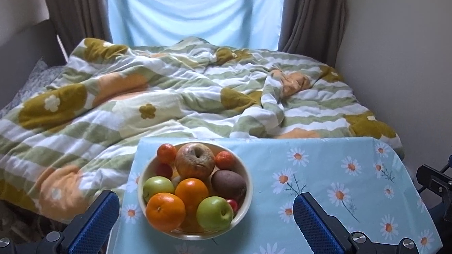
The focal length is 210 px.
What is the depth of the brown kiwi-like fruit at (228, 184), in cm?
36.8
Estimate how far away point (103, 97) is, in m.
0.809
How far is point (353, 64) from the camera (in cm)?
107.2
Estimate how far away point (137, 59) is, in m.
0.888
